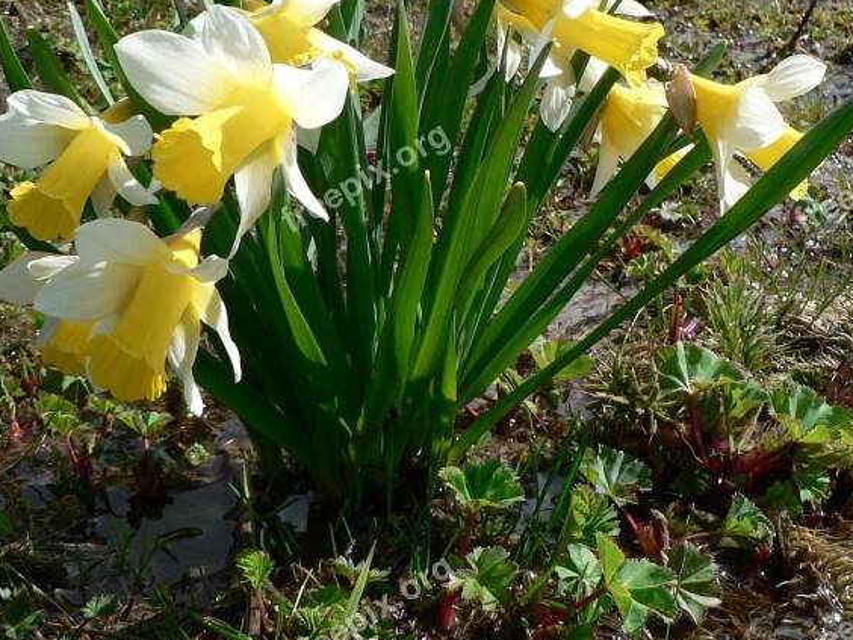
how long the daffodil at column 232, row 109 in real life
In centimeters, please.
9.5 cm
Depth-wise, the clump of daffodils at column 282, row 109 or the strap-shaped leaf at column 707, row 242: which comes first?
The clump of daffodils
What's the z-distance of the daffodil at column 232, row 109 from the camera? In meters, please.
0.462 m
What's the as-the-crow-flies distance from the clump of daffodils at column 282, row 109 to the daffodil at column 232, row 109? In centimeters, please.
1.9 cm
